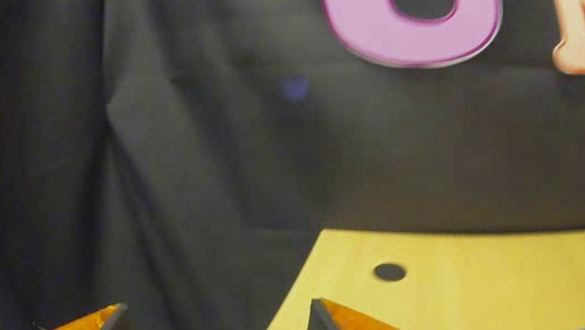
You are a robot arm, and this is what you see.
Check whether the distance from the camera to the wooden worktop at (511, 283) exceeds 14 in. Yes.
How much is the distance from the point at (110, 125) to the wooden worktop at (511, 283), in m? Straight line: 0.757 m.
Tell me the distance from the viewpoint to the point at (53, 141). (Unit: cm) 49.4 cm from the camera.
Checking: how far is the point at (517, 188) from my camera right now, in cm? It's roughly 54.9 cm from the lens.
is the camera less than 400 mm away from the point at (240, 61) No.
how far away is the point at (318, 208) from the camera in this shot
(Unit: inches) I'd estimate 25.9 in.
